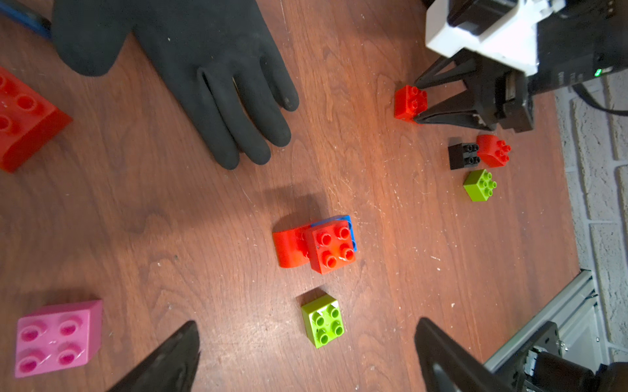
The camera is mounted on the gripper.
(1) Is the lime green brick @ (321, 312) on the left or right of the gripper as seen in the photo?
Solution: Confirmed: right.
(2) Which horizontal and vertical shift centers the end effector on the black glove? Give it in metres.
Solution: Move 0.081 metres left and 0.114 metres up to align with the black glove.
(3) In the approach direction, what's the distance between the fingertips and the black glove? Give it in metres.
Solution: About 0.144 metres.
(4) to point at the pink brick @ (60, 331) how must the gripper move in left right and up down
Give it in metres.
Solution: The move is 0.150 metres left and 0.037 metres down.
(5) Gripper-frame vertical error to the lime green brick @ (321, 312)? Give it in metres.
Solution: For the arm to point straight at the lime green brick @ (321, 312), its up/down shift in the end effector's frame is 0.093 metres down.
